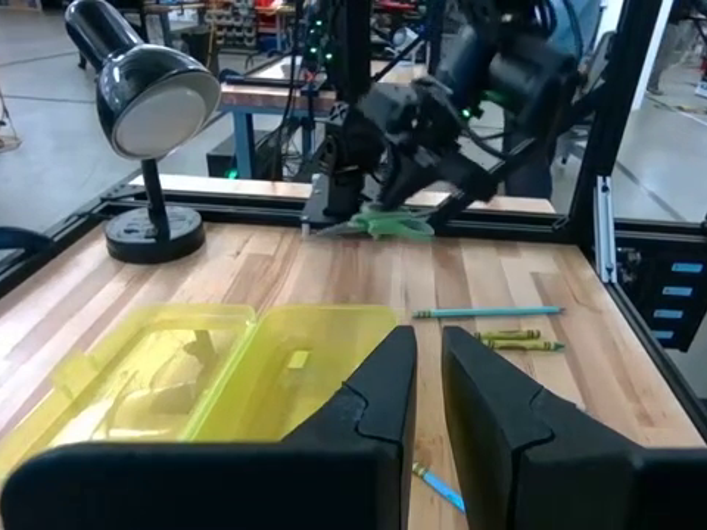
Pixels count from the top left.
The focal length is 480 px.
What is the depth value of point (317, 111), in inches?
65.2

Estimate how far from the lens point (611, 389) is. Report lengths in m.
0.447

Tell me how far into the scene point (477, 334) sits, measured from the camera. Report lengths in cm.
51.7

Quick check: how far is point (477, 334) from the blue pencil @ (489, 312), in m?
0.048

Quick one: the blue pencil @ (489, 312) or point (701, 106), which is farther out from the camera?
point (701, 106)

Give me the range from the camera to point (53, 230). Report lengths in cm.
68.1

